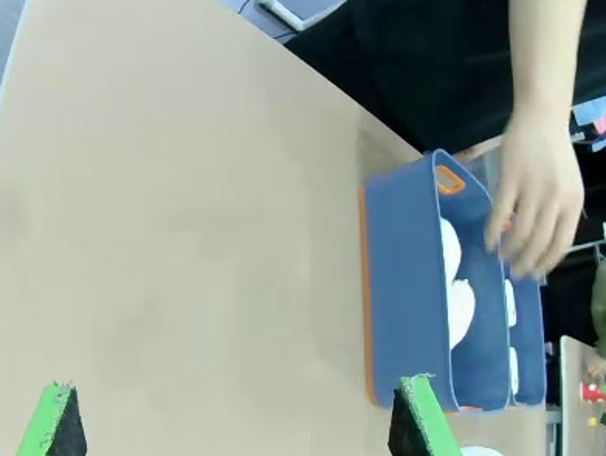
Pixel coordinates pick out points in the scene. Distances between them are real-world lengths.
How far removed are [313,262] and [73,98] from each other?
26.7cm

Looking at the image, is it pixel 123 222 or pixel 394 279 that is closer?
pixel 123 222

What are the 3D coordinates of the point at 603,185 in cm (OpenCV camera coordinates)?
(167.0, -24.2, 281.0)

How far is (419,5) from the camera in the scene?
64.4 cm

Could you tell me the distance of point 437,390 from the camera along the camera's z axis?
503 millimetres

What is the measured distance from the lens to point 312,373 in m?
0.483

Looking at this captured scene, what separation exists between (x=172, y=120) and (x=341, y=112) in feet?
0.832

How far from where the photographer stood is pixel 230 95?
475mm

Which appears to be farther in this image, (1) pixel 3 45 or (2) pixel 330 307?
(1) pixel 3 45

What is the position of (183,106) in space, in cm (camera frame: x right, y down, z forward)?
(-9.2, -9.6, 42.7)

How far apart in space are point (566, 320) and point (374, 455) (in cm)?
164.4

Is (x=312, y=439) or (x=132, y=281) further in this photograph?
(x=312, y=439)

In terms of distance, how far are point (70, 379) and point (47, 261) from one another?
0.235 ft

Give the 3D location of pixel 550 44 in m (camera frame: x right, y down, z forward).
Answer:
(0.241, -0.175, 0.487)

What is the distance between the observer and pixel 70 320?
311 millimetres

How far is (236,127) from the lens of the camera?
18.60 inches

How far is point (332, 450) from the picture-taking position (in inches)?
19.10

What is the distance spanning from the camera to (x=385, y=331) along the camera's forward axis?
55.7 centimetres

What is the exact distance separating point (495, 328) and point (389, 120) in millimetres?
308

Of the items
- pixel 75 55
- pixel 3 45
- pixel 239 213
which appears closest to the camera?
pixel 75 55

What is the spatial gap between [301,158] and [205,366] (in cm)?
23.5

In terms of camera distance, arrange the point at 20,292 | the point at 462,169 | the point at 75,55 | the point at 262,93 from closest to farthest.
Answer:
1. the point at 20,292
2. the point at 75,55
3. the point at 262,93
4. the point at 462,169

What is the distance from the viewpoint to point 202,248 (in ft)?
1.351
